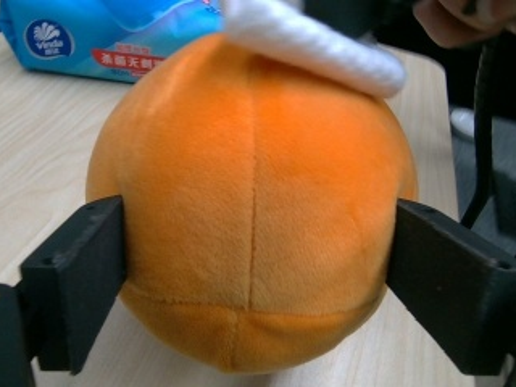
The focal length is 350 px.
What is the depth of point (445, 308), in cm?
7.1
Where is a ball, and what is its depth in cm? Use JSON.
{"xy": [252, 200], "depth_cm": 7.2}
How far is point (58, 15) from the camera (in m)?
0.243
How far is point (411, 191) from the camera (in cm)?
10.1
